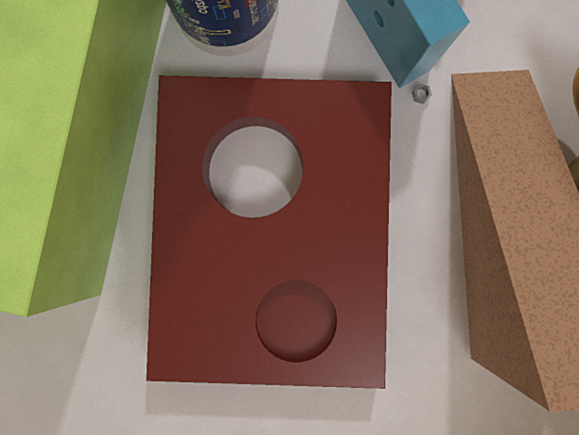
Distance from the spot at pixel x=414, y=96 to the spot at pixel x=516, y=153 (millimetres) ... 65
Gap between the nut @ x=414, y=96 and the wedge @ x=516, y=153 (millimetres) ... 14
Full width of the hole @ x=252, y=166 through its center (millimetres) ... 55
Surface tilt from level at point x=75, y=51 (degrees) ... 0
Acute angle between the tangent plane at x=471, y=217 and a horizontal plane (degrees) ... 90
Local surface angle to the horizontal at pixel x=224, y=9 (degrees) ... 90
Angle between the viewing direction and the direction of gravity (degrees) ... 2
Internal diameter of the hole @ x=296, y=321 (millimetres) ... 44
